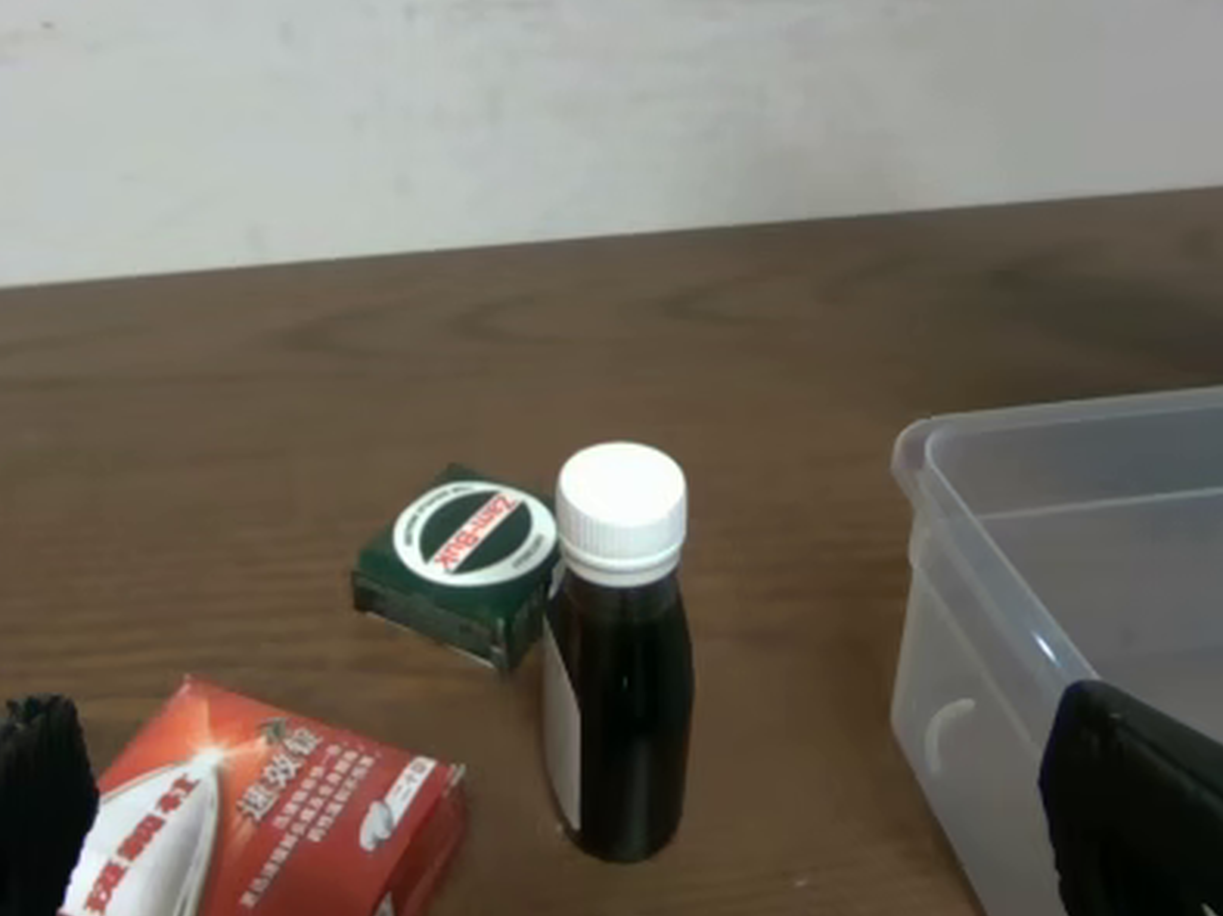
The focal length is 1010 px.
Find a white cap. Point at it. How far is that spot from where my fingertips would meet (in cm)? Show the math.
Where the fingertips would meet: at (531, 741), depth ≈ 9.5 cm
White cap: at (619, 495), depth ≈ 22.5 cm
Forward = object depth - fingertip depth = 22.5 - 9.5 = 13.0 cm
Right of the fingertips ≈ 1.8 cm
Down from the fingertips ≈ -0.9 cm
Total distance = √(forward² + right² + down²) = √(13.0² + 1.8² + (-0.9)²) = 13.2 cm
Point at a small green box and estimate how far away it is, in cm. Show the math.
Location: (454, 569)
Edges: (429, 637), (496, 483)
Span in the image = √((496 - 429)² + (637 - 483)²) = 168 px
Real span ≈ 6.0 cm
Depth = focal length · real span / span in the image = 1010 · 6.0 / 168 = 36.1 cm
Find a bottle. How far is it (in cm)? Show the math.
Location: (619, 641)
Edges: (544, 653), (690, 653)
Span in the image = 690 - 544 = 146 px
Real span ≈ 3.6 cm
Depth = focal length · real span / span in the image = 1010 · 3.6 / 146 = 24.9 cm
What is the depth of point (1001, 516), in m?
0.262
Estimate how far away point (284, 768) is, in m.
0.257
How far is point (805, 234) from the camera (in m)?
0.629
